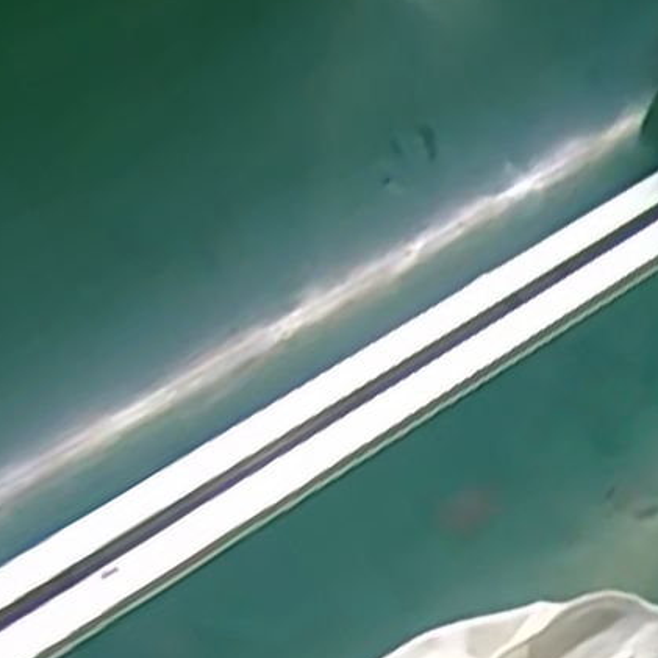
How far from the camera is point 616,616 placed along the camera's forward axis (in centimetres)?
39.3

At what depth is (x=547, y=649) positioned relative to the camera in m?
0.39

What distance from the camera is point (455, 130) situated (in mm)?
1893

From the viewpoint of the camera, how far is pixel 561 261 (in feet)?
1.69

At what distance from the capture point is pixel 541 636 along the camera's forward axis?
0.39m

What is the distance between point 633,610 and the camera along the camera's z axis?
394 millimetres

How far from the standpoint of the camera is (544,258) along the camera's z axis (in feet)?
1.70
